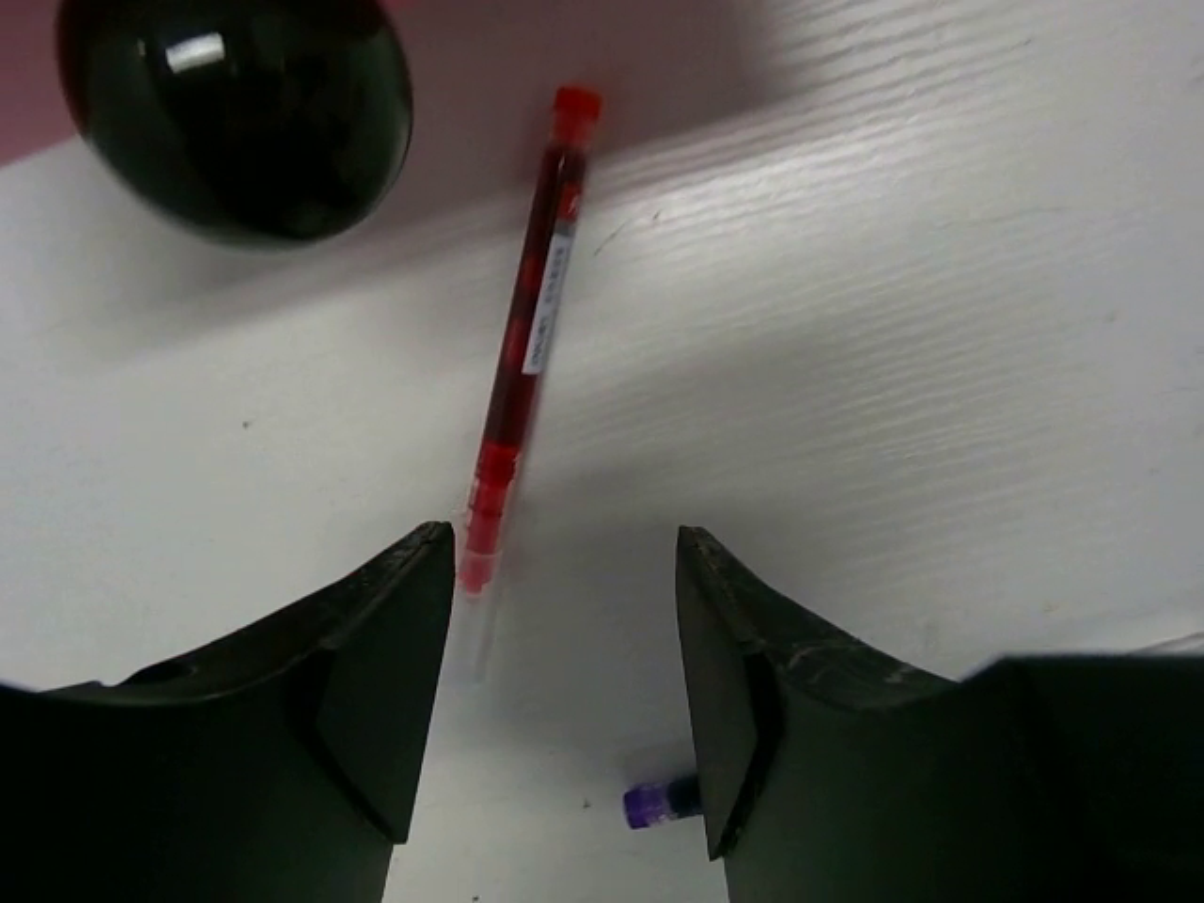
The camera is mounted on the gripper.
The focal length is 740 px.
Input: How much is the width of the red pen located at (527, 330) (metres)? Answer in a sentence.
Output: The true width of the red pen located at (527, 330) is 0.011m.
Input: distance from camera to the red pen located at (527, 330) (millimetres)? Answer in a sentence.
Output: The camera is separated from the red pen located at (527, 330) by 162mm.
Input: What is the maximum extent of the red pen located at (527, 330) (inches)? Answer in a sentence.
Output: The actual length of the red pen located at (527, 330) is close to 4.7in.
